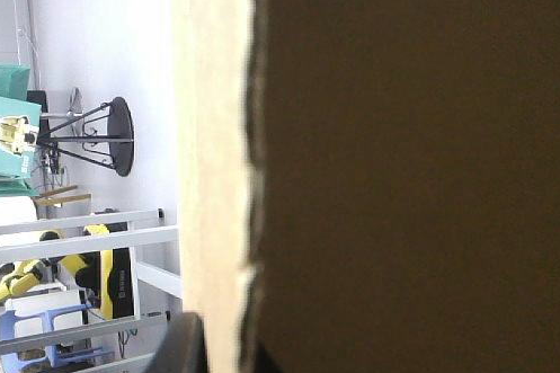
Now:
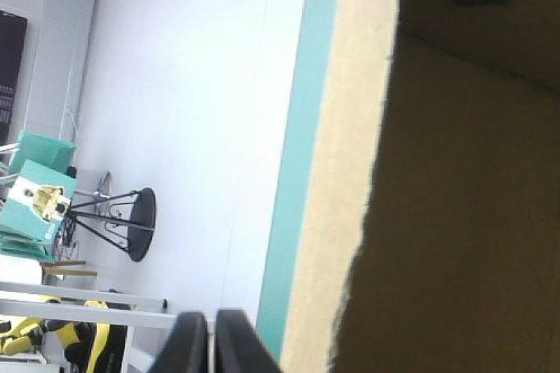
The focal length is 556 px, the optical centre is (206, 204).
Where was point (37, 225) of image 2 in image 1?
[10, 161]
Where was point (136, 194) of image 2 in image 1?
[108, 106]
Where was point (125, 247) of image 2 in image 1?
[110, 163]
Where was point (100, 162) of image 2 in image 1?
[66, 80]
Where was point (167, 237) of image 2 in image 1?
[149, 146]
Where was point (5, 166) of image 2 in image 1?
out of view
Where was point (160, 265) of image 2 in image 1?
[148, 174]
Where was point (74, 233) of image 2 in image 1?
[60, 159]
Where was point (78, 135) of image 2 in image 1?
[38, 56]
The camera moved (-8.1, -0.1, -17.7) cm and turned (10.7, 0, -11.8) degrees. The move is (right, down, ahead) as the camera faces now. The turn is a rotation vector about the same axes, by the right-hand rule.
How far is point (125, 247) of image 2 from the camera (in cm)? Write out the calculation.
In image 1: (110, 163)
Lens distortion: small
Without the rotation = (110, 163) rotated by (-10.7, 0, 11.8) degrees = (110, 248)
Shift in x = 110 − 125 = -15 px
Pixels from centre = 110 − 206 = -96 px
Depth = (focal length × move right − pixels from centre × move ahead) ÷ shift = (556 × (-8.1) − (-96) × (-17.7)) ÷ (-15) = (-4503.6 − 1699.2) ÷ (-15) = -6202.8 ÷ (-15) = 413.5 cm
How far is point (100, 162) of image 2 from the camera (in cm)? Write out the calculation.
In image 1: (66, 80)
Lens distortion: small
Without the rotation = (66, 80) rotated by (-10.7, 0, 11.8) degrees = (87, 160)
Shift in x = 87 − 100 = -13 px
Pixels from centre = 87 − 206 = -119 px
Depth = (focal length × move right − pixels from centre × move ahead) ÷ shift = (556 × (-8.1) − (-119) × (-17.7)) ÷ (-13) = (-4503.6 − 2106.3) ÷ (-13) = -6609.9 ÷ (-13) = 508.5 cm
